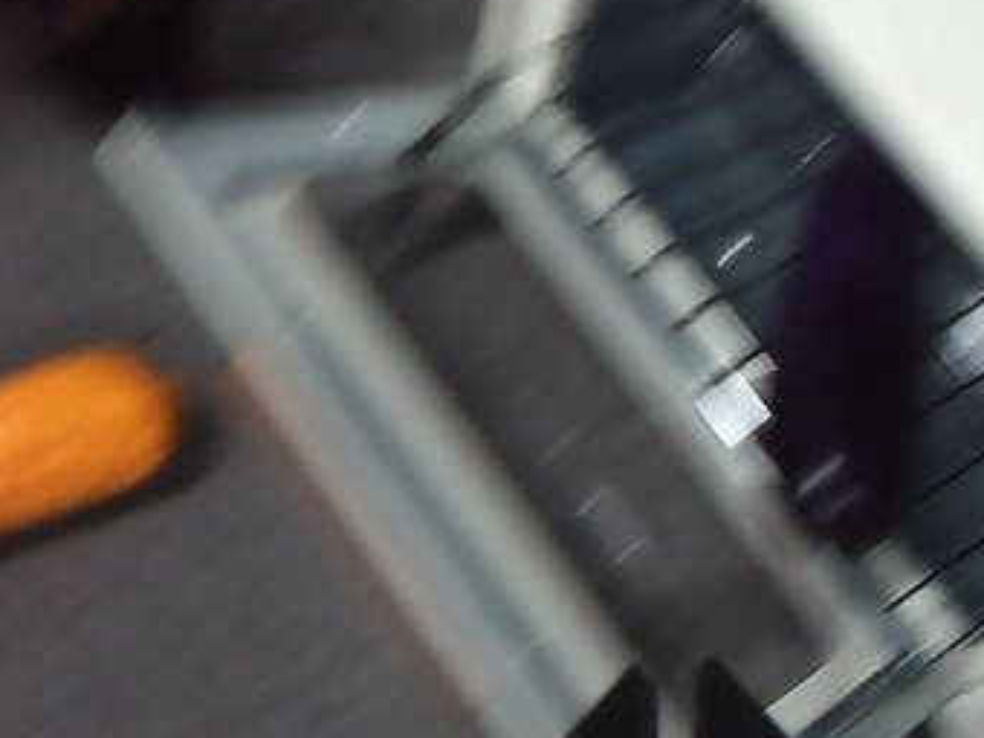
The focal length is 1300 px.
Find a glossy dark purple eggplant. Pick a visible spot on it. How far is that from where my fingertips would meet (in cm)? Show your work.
Where the fingertips would meet: pixel (678, 705), depth ≈ 12.3 cm
Glossy dark purple eggplant: pixel (814, 426), depth ≈ 45.1 cm
Ahead = object depth - fingertip depth = 45.1 - 12.3 = 32.8 cm
Right of the fingertips ≈ 5.0 cm
Down from the fingertips ≈ -1.8 cm
Total distance = √(ahead² + right² + down²) = √(32.8² + 5.0² + (-1.8)²) = 33.2 cm
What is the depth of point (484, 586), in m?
0.459
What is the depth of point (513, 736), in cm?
44.1
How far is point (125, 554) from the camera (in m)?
0.432
